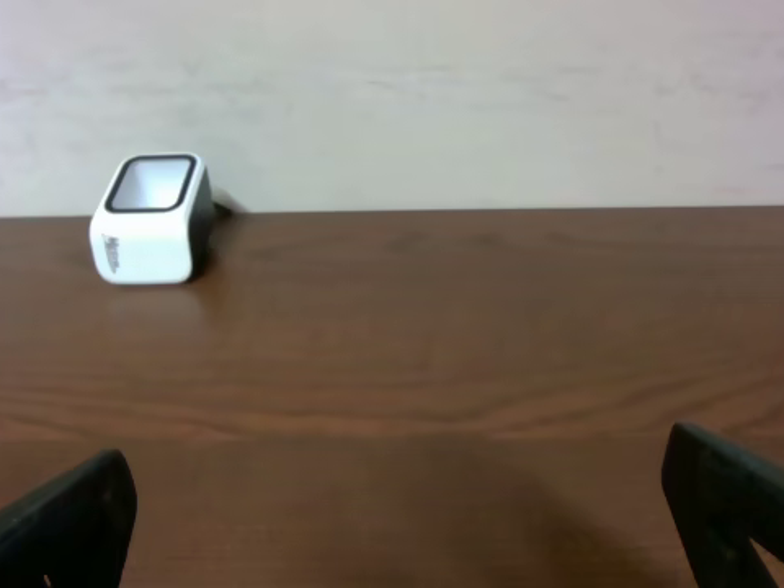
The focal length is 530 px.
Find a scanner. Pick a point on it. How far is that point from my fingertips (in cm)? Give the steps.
Where the fingertips would meet: pixel (381, 486), depth ≈ 9.5 cm
Scanner: pixel (152, 219), depth ≈ 45.1 cm
Ahead = object depth - fingertip depth = 45.1 - 9.5 = 35.6 cm
Right of the fingertips ≈ -19.6 cm
Down from the fingertips ≈ -9.6 cm
Straight-line distance = √(ahead² + right² + down²) = √(35.6² + (-19.6)² + (-9.6)²) = 41.8 cm
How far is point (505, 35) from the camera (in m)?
0.507
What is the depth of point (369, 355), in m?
0.389
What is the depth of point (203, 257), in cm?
50.8
